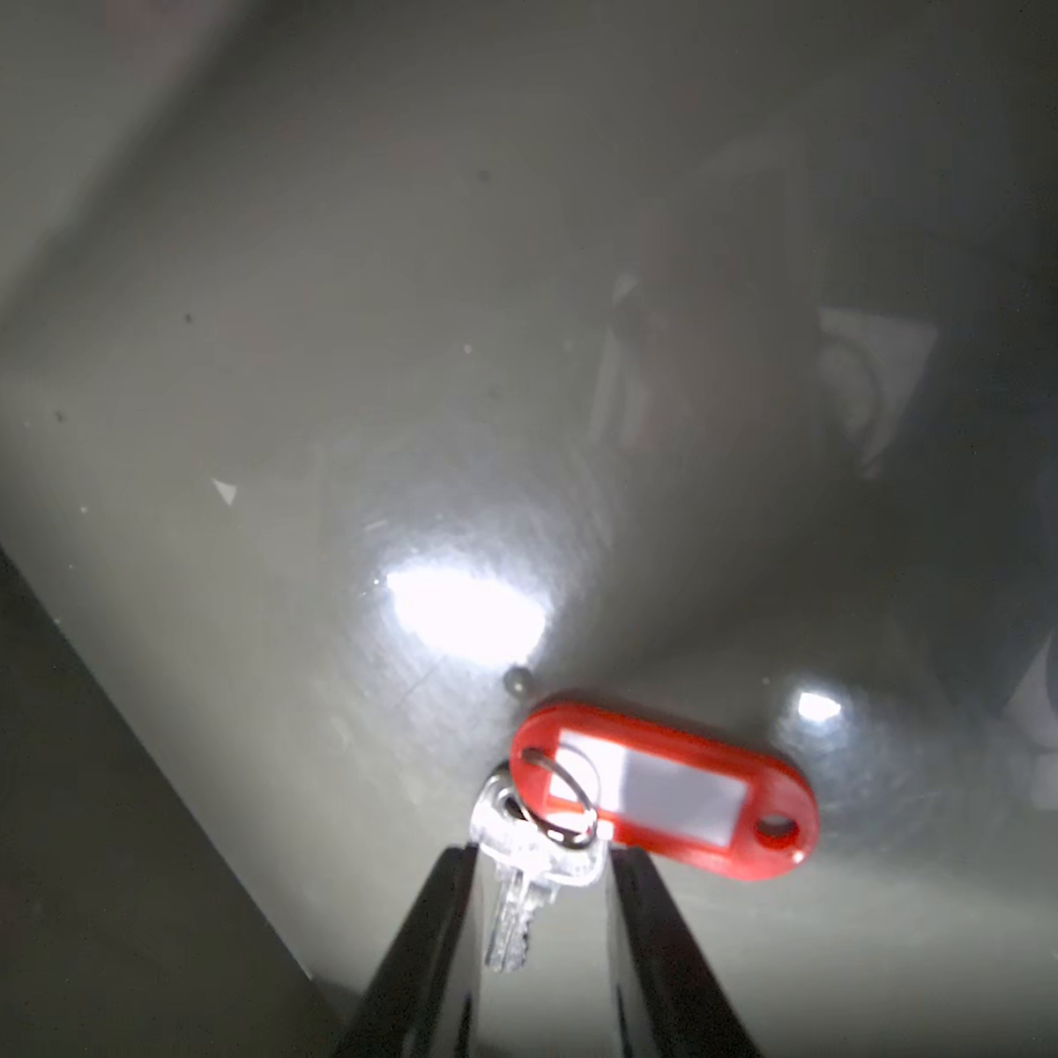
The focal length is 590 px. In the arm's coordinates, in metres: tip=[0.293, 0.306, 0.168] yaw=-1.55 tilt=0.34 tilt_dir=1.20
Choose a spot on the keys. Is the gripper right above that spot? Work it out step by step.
Keys: pixel (655, 806)
Where the gripper would land: (571, 840)
Gap right in the picture ≈ 0.013 m
Gap up in the picture ≈ 0.010 m
Picture right, in the arm's axes = (cos(yaw), sin(yaw)) = (cos(-1.55), sin(-1.55)) = (0.021, -1.000)
Picture up, in the arm's axes = (-sin(yaw), cos(yaw)) = (1.000, 0.021)
Move = gap right × picture right + gap up × picture up = 0.013 × (0.021, -1.000) + 0.010 × (1.000, 0.021) = (0.010, -0.013) m
Target = tip + move = (0.293, 0.306) + (0.010, -0.013) = (0.303, 0.293) m
Length of the move = √(0.010² + (-0.013)²) = 0.016 m
Lined up (within 0.02 m)? 0.016 < 0.02, so yes
